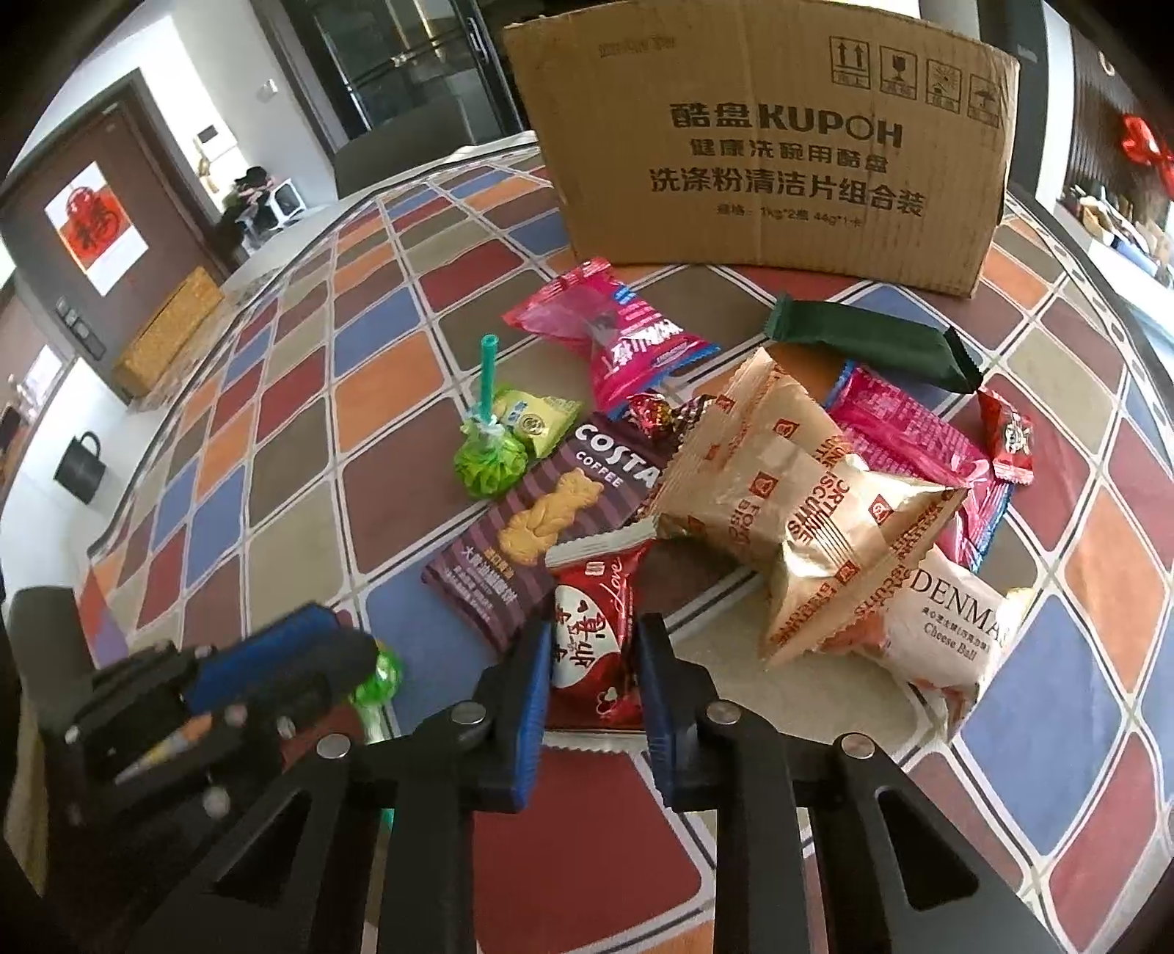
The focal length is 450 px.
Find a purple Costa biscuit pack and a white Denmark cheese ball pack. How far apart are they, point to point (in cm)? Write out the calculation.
Purple Costa biscuit pack: pixel (544, 514), depth: about 14.6 cm
White Denmark cheese ball pack: pixel (947, 632), depth: about 8.2 cm
Offset across the image: about 10.6 cm
Depth offset = 14.6 - 8.2 = 6.4 cm
Straight-line distance = sqrt(offset across the image^2 + depth offset^2) = sqrt(10.6^2 + 6.4^2) = 12.4 cm
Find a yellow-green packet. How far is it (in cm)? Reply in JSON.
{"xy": [536, 419], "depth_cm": 16.4}
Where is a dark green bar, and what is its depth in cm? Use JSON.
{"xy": [874, 338], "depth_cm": 14.7}
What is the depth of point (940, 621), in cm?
8.4
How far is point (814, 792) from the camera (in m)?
0.061
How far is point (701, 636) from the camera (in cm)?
12.4
